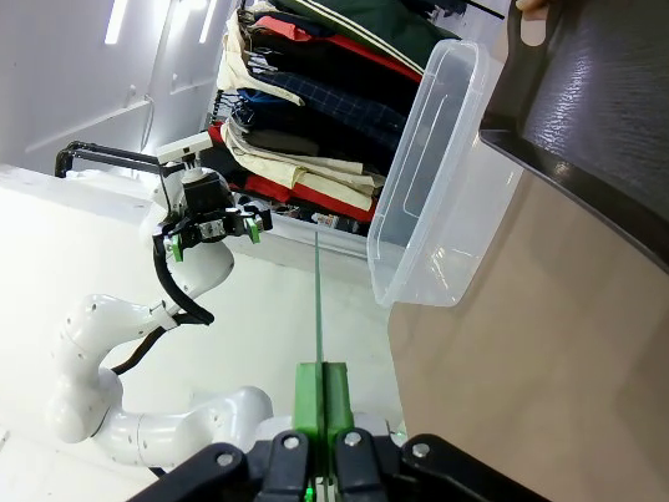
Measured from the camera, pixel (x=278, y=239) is 2.01 m away.
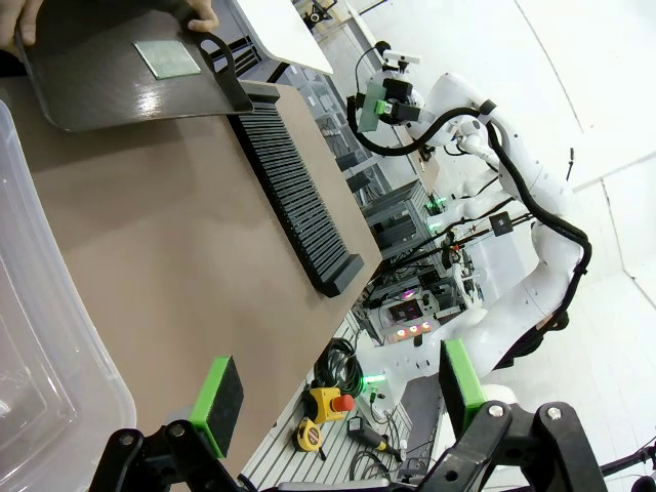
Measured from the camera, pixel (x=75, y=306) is 0.24 m away.
